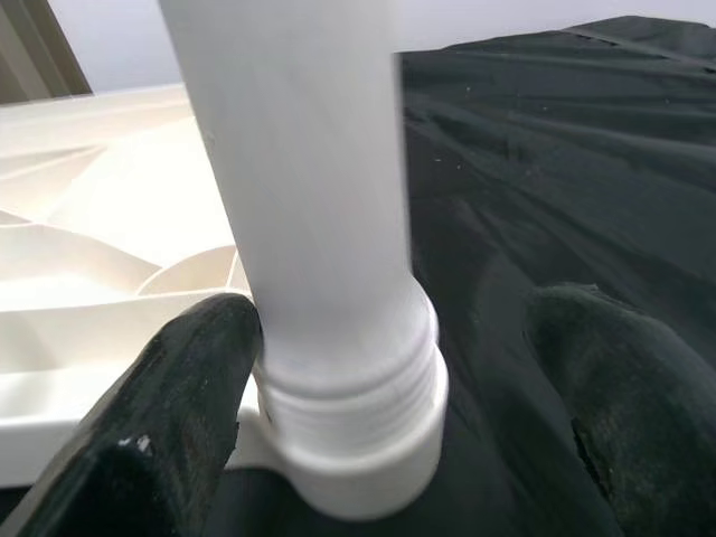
What's the range from the camera to the spot at <261, 131>?

roughly 71 mm

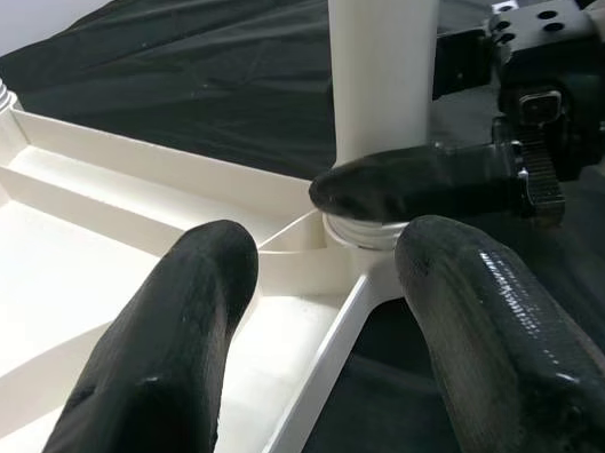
What's the range from the camera to the spot at <355, 151>?

roughly 187 mm

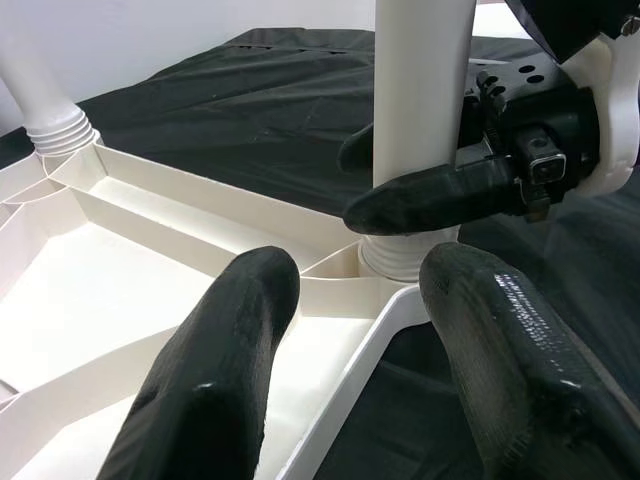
What's the range from the camera to the spot at <621, 35>?

roughly 133 mm

